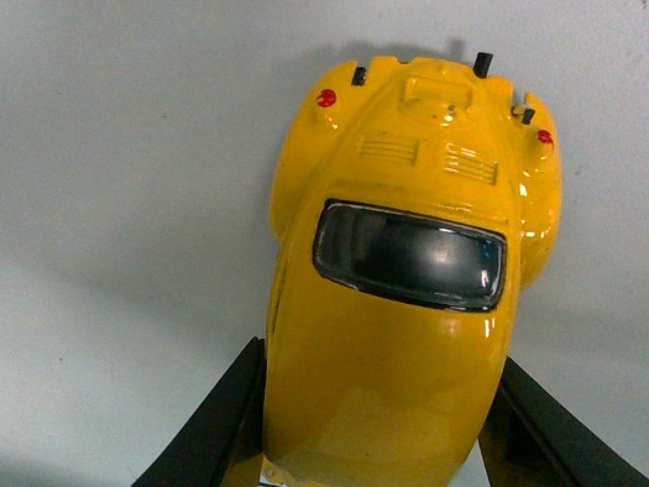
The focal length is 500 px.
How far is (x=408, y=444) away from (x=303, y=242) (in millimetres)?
34

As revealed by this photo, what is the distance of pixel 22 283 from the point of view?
0.446ft

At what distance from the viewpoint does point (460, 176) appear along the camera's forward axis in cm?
7.0

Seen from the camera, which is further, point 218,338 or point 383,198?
point 218,338

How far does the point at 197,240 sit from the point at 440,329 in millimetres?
65

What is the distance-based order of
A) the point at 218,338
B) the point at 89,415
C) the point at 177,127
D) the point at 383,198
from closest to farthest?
the point at 383,198 < the point at 177,127 < the point at 218,338 < the point at 89,415

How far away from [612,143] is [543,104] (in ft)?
0.050

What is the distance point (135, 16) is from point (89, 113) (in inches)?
0.96

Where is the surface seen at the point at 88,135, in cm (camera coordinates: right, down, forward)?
(-5.2, -2.4, 10.6)

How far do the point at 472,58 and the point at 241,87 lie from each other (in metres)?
0.041

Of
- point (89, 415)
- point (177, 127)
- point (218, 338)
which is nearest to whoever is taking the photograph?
point (177, 127)

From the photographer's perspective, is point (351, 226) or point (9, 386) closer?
point (351, 226)

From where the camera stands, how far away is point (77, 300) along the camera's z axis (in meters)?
0.134

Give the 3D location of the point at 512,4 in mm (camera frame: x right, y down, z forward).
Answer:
(29, -37, 75)

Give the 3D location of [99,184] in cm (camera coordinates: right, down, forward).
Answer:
(-5.2, -1.4, 11.2)

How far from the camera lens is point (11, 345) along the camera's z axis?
0.153 m

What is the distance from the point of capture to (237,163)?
0.330ft

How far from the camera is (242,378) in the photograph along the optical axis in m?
0.079

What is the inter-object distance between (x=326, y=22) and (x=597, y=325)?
0.079m

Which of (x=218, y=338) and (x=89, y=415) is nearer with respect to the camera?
(x=218, y=338)

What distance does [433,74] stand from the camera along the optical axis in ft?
0.244

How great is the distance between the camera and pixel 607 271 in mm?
95

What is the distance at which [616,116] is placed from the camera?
0.263 feet
